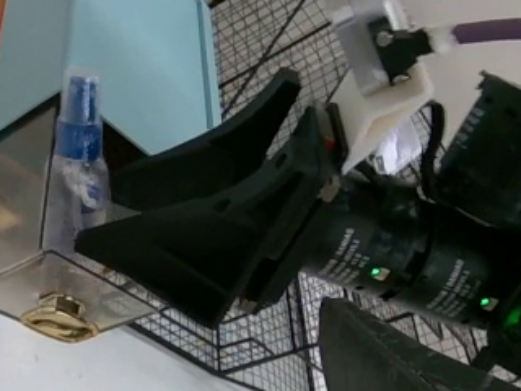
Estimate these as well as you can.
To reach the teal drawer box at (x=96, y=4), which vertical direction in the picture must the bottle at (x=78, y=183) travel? Up
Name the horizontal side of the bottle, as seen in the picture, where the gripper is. Right
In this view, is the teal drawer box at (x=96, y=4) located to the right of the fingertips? No
